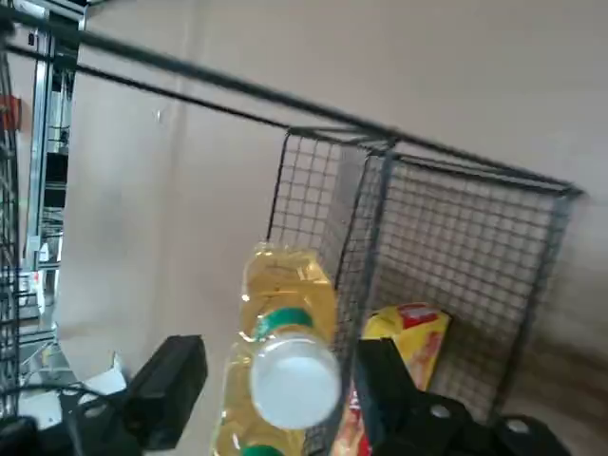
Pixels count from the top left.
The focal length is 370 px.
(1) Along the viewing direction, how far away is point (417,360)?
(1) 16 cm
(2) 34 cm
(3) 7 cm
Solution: 2
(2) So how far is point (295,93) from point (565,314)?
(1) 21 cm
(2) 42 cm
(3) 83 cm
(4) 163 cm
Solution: 2
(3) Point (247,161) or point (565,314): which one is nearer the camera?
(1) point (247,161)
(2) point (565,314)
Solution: 2
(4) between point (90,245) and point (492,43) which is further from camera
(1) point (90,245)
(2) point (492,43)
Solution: 1
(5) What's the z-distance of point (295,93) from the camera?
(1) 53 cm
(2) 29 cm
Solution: 1
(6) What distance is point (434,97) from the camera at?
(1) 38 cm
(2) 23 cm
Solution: 1
